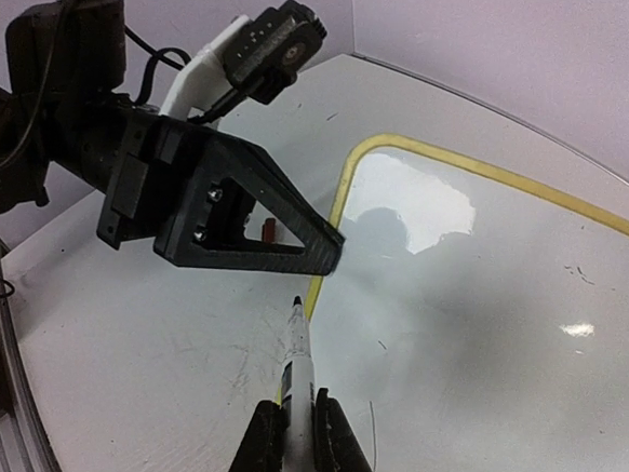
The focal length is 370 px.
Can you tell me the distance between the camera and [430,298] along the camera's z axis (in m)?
0.154

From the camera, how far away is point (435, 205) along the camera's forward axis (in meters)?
0.147

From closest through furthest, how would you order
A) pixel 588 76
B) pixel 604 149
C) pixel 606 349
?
pixel 606 349
pixel 588 76
pixel 604 149

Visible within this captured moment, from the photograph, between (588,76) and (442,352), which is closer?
(442,352)

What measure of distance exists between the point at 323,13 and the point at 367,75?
15.5cm

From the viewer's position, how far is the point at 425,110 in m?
0.521

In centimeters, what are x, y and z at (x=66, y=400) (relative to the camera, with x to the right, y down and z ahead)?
(-23.3, 15.8, 27.5)

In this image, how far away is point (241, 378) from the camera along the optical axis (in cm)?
29.0

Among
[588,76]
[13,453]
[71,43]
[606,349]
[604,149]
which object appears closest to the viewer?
[606,349]

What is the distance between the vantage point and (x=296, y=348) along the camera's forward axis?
0.352 ft

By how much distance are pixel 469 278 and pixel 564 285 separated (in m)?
0.041

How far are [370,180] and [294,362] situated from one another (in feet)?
0.287

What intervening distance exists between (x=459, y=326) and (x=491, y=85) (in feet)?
1.750

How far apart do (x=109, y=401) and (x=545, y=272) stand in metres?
0.339

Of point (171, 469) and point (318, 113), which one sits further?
point (318, 113)

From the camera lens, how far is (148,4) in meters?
0.400

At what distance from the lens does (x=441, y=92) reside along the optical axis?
553 millimetres

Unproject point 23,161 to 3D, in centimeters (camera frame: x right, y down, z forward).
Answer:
(-17.1, -4.4, 17.0)

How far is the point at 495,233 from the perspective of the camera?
13.5 centimetres

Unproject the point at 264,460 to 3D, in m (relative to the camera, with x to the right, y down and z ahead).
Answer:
(-0.009, 0.044, 0.064)

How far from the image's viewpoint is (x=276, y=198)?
16.3cm

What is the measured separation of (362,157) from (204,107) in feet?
0.278

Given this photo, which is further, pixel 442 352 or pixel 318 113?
pixel 318 113
